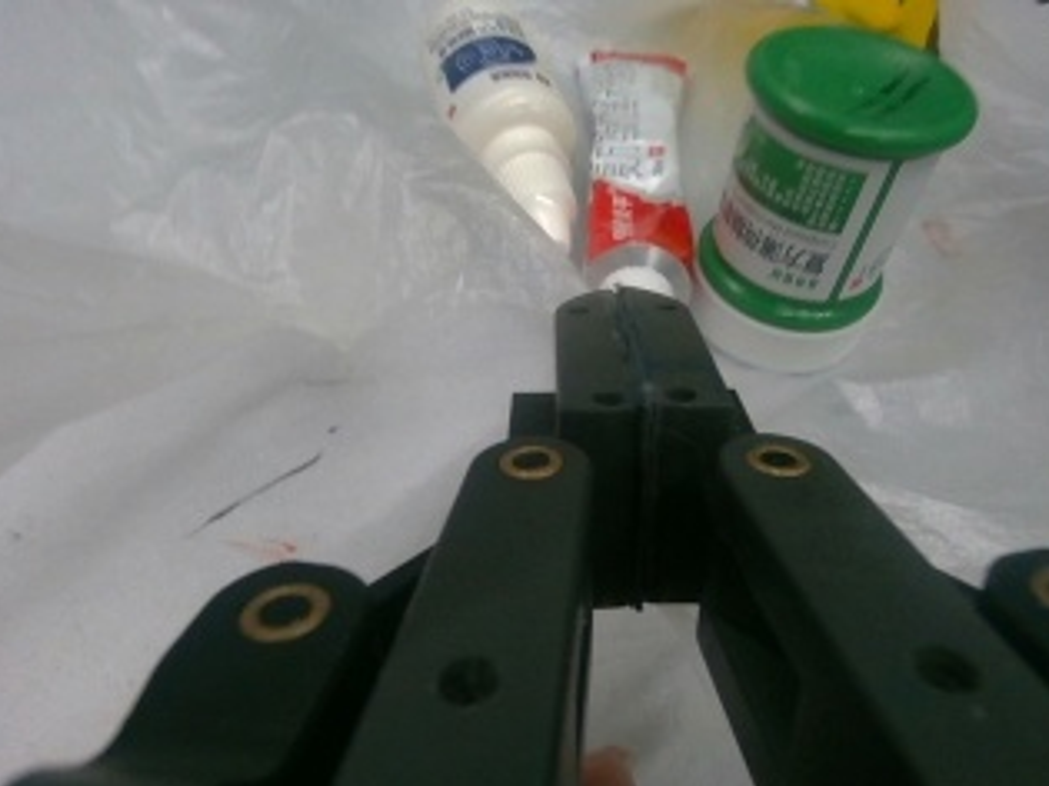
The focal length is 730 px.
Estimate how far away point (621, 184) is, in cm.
17.0
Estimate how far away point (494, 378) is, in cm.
14.2
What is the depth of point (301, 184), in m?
0.174
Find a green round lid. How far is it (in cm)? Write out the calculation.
Location: (864, 91)
Edge pixels: (746, 64), (972, 121)
Apparent size = sqrt((972 - 746)^2 + (121 - 64)^2) = 233 px
True size ≈ 4.0 cm
Depth = focal length * true size / apparent size = 730 * 4.0 / 233 = 12.5 cm
